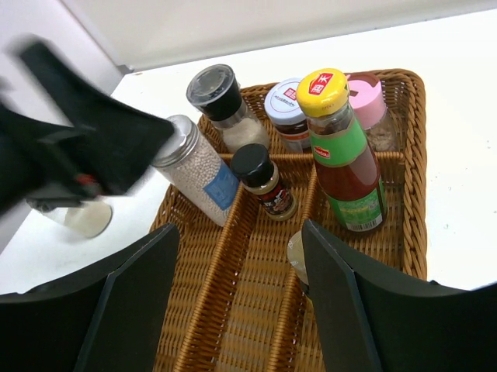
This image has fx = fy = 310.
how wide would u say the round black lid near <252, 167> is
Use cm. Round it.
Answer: 4 cm or so.
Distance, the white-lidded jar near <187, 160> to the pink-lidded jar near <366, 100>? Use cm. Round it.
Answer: About 18 cm, straight-line.
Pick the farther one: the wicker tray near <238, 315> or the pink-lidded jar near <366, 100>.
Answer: the wicker tray
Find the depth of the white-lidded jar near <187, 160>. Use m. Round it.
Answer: It's 0.30 m away.
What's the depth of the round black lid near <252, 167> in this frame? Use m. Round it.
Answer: About 0.29 m.
